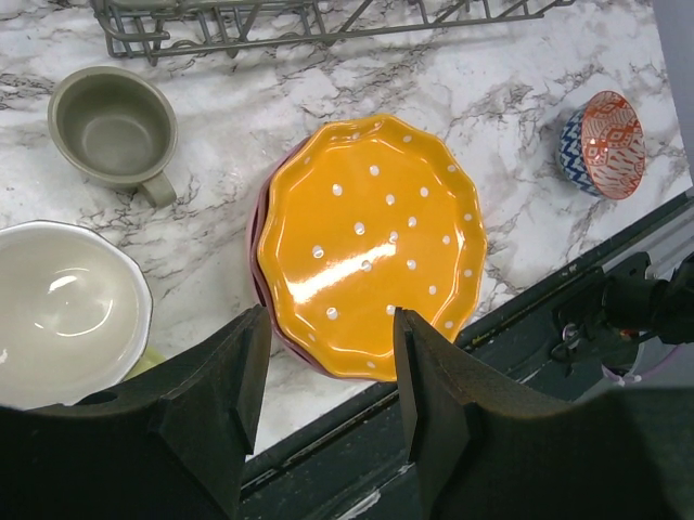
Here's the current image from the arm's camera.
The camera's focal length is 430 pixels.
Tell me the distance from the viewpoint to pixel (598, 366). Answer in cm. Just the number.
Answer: 52.5
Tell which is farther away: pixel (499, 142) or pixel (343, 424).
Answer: pixel (499, 142)
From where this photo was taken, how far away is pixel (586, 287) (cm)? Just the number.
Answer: 51.5
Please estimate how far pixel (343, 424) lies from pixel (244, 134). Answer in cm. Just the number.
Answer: 25.6
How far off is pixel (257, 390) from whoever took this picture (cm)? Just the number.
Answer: 13.5
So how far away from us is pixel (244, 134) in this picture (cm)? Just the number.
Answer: 33.1
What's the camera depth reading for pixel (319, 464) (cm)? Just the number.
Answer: 35.7
